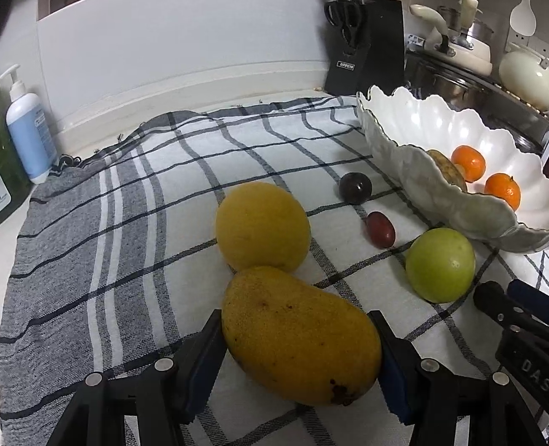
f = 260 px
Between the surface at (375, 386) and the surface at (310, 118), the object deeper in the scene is the surface at (310, 118).
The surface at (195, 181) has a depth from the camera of 238mm.
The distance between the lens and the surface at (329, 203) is 214mm.
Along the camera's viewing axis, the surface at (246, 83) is 417mm out.
